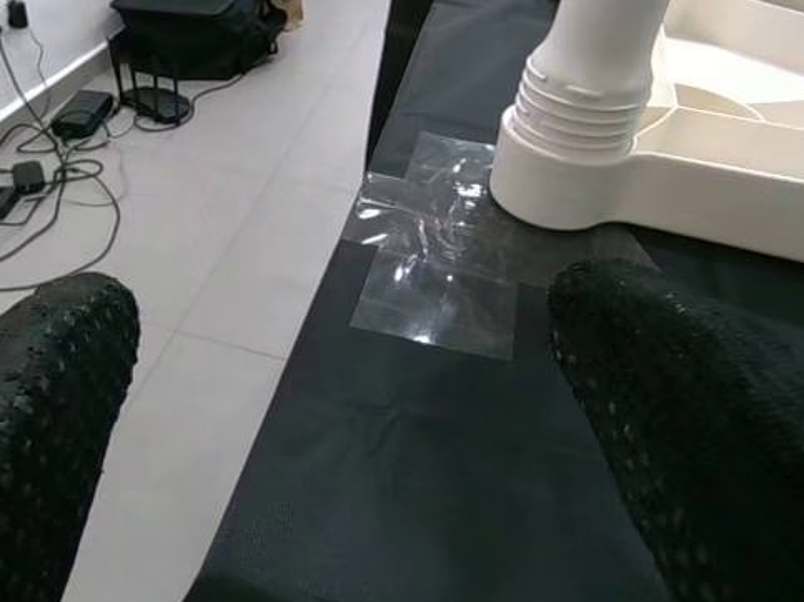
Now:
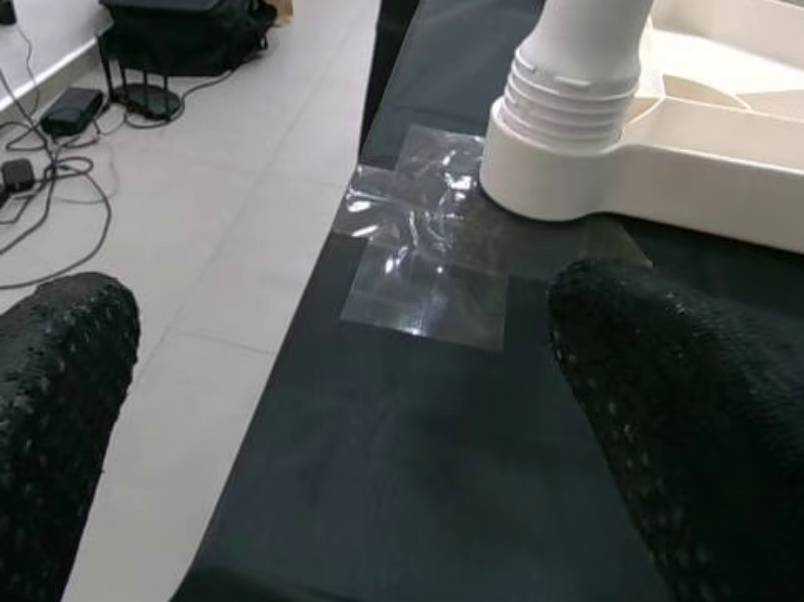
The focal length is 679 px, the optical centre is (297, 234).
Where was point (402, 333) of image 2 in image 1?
[411, 341]
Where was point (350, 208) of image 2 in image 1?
[360, 216]
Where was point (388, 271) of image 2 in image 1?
[398, 279]
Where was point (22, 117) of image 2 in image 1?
[33, 119]
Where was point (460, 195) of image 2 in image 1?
[470, 203]
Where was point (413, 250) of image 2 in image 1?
[423, 258]
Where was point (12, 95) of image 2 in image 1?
[23, 98]
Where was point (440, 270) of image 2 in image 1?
[450, 278]
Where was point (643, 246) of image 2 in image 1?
[654, 257]
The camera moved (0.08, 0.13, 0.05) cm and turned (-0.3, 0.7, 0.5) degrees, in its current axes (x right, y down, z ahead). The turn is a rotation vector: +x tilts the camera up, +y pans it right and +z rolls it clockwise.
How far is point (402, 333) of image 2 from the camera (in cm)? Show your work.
In image 1: (411, 341)
Lens distortion: small
With the camera's turn undone = (411, 341) rotated by (0.3, -0.7, -0.5) degrees = (403, 336)
Shift in y = 336 - 333 = 3 px, too small to triangulate
Estimated depth ≈ 23.5 cm
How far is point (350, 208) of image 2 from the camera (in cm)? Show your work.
In image 1: (360, 216)
Lens distortion: small
With the camera's turn undone = (360, 216) rotated by (0.3, -0.7, -0.5) degrees = (351, 212)
Shift in y = 212 - 208 = 4 px, too small to triangulate
Estimated depth ≈ 29.7 cm
